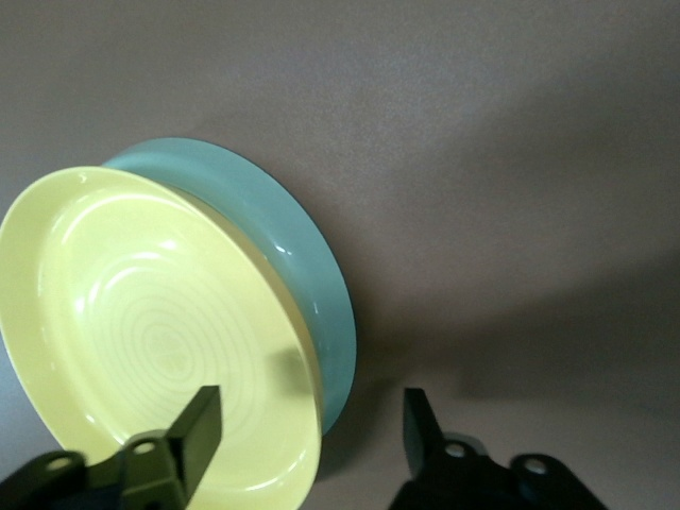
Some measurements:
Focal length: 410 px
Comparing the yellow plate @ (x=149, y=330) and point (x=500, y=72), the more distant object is the yellow plate @ (x=149, y=330).
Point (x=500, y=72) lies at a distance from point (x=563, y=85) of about 0.8 inches.
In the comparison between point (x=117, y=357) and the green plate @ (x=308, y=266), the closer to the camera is the green plate @ (x=308, y=266).
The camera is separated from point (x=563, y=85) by 5.1 inches.
